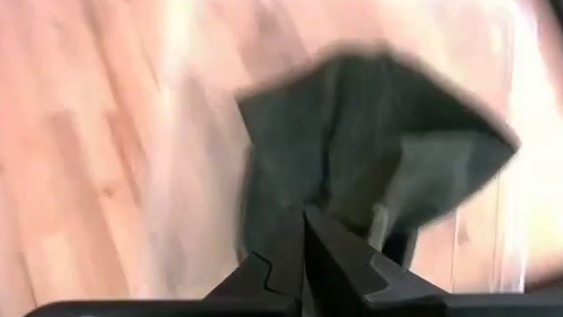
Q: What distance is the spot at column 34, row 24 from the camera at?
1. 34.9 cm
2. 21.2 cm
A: 1
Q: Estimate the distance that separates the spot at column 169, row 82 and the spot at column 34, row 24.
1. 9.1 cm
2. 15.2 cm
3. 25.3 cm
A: 2
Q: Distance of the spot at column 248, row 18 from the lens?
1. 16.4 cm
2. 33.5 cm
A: 2
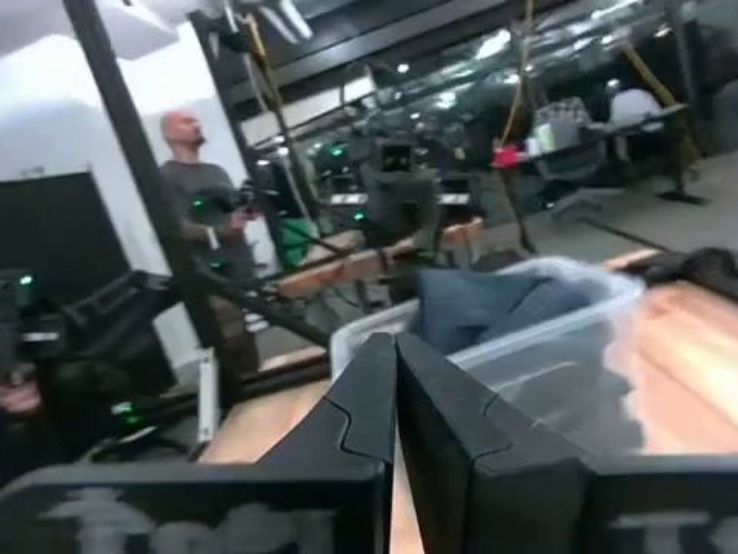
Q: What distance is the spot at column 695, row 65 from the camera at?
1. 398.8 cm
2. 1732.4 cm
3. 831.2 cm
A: 1
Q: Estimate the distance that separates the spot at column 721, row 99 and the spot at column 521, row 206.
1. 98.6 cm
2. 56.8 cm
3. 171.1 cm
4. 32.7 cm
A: 3
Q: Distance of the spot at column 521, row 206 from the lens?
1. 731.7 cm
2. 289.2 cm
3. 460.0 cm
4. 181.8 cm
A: 3
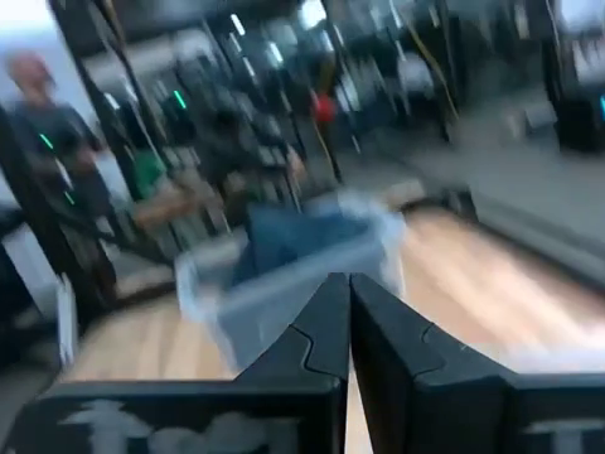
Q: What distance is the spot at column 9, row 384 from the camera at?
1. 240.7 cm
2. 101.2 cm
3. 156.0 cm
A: 1
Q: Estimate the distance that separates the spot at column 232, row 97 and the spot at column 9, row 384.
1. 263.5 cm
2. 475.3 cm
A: 1
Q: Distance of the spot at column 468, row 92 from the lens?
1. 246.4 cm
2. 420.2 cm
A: 2
